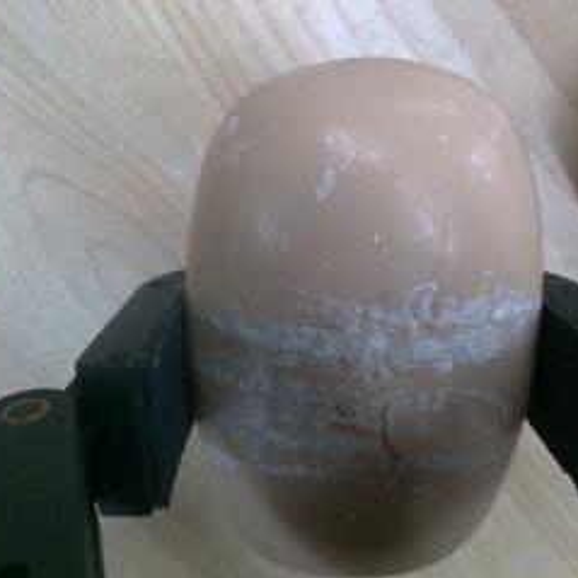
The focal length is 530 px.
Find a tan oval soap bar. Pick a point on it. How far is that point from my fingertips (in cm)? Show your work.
Where the fingertips would meet: pixel (366, 330), depth ≈ 11.2 cm
Tan oval soap bar: pixel (359, 243), depth ≈ 7.1 cm
Forward = object depth - fingertip depth = 7.1 - 11.2 = -4.1 cm
Right of the fingertips ≈ -0.4 cm
Down from the fingertips ≈ -1.5 cm
Total distance = √(forward² + right² + down²) = √((-4.1)² + (-0.4)² + (-1.5)²) = 4.4 cm
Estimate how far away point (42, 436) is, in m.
0.06
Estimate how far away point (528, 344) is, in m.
0.08
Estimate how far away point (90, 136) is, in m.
0.12
